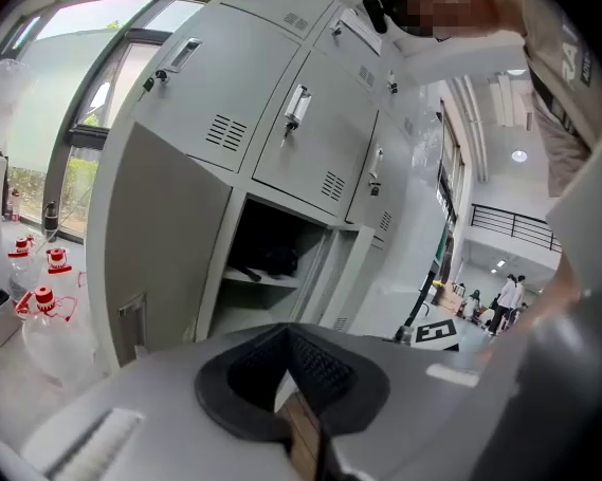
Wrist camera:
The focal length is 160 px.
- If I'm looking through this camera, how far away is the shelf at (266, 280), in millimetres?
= 462
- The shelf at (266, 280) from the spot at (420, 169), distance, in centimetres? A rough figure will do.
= 87
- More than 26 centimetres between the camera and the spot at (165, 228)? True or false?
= False
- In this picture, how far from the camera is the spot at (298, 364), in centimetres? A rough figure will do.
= 8
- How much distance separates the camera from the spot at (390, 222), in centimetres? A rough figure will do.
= 61
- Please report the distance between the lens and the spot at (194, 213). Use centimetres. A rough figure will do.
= 19
